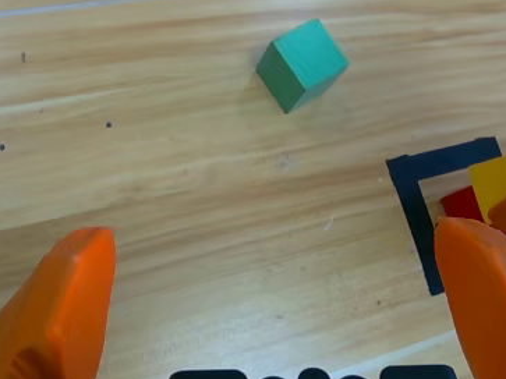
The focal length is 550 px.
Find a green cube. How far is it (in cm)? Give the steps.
Position in the image: (301, 64)
Edge pixels: (268, 86), (333, 42)
Size in pixels = sqrt((333 - 268)**2 + (86 - 42)**2) = 78 px
Real size ~ 5.3 cm
Distance = focal length * real size / size in pixels = 550 * 5.3 / 78 = 37.4 cm
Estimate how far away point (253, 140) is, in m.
0.382
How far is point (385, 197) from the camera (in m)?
0.397
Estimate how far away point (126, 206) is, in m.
0.350
